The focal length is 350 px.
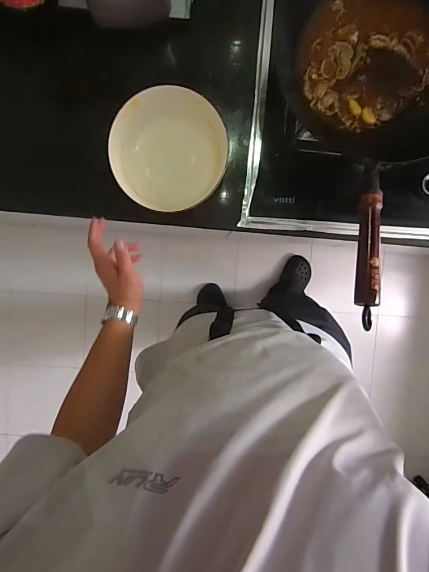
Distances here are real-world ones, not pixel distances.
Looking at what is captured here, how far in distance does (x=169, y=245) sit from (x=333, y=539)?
48.84 inches

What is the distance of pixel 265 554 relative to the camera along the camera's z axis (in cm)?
20.7

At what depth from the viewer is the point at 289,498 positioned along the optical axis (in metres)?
0.246

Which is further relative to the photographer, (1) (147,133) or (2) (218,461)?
(1) (147,133)

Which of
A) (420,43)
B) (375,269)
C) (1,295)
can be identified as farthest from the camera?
(1,295)

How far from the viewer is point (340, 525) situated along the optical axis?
0.229 meters

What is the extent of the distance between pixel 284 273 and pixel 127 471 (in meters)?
1.240

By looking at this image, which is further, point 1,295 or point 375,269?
point 1,295

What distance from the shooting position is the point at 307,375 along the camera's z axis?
389 mm

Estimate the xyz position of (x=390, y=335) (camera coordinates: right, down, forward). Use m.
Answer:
(0.772, 0.217, 1.552)

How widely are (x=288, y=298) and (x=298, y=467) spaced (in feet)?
2.475

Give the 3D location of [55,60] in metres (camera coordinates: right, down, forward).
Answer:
(-0.455, -0.645, 1.015)

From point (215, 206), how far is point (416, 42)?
420 millimetres

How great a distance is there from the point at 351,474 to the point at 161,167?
554 mm

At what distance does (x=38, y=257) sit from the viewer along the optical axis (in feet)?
7.129

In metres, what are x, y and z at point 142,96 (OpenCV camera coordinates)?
(-0.120, -0.314, 0.588)

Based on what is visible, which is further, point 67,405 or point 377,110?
point 377,110

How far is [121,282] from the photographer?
0.554 m

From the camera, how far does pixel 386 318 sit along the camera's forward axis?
156.0 centimetres

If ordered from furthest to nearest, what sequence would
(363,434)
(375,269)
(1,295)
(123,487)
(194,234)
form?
1. (1,295)
2. (194,234)
3. (375,269)
4. (363,434)
5. (123,487)

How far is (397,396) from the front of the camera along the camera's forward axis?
154.7 cm

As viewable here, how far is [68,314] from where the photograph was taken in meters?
2.275

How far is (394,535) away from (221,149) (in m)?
0.560
